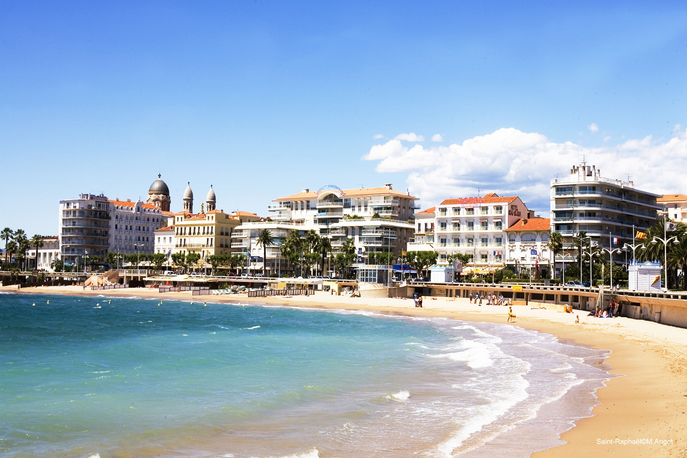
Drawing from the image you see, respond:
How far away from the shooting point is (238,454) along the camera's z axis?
17.9 metres

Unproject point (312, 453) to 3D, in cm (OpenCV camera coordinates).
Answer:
(-84, 606, 1792)

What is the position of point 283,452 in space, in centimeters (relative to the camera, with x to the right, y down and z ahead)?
(-164, 611, 1816)

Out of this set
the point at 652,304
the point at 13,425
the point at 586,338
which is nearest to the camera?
the point at 13,425

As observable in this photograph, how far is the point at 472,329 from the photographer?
5494 centimetres

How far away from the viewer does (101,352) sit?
132 feet

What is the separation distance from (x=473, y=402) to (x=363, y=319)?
4243 cm

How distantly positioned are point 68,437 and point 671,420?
59.1 feet

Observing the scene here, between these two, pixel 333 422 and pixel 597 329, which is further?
pixel 597 329

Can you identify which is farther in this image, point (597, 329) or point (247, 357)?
point (597, 329)

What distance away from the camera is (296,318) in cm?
6894

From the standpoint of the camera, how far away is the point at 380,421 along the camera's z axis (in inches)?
861

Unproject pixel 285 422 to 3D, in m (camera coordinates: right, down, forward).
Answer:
(-1.92, 6.39, 21.94)

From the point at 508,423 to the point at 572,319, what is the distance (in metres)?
42.0

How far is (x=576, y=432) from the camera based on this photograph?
19859 millimetres

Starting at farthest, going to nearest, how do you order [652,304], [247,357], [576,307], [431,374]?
[576,307]
[652,304]
[247,357]
[431,374]

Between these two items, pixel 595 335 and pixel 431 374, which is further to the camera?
pixel 595 335

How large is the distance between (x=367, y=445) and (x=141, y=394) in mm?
11498

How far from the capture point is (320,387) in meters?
28.0

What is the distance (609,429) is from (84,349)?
32741 mm

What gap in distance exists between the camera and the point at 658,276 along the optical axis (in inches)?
2378

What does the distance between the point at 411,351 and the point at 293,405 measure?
1621 centimetres

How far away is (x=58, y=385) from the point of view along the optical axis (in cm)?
2819
